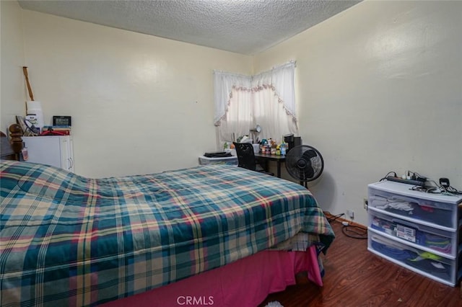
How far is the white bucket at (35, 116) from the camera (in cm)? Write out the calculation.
Opposite edges: (36, 100), (39, 129)
True span ≈ 30.6 cm
Span in the image = √((39 − 36)² + (129 − 100)²) = 29 px
Focal length ≈ 220 px
Distance from the camera = focal length × true span / span in the image = 220 × 30.6 / 29 = 232.1 cm
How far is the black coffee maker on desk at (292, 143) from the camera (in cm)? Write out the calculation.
Opposite edges: (284, 142), (301, 137)
True span ≈ 24.1 cm
Span in the image = √((301 − 284)² + (142 − 137)²) = 18 px
Distance from the camera = focal length × true span / span in the image = 220 × 24.1 / 18 = 294.6 cm
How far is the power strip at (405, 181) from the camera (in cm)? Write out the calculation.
Opposite edges: (385, 178), (425, 184)
True span ≈ 36.1 cm
Span in the image = √((425 − 385)² + (184 − 178)²) = 40 px
Distance from the camera = focal length × true span / span in the image = 220 × 36.1 / 40 = 198.6 cm
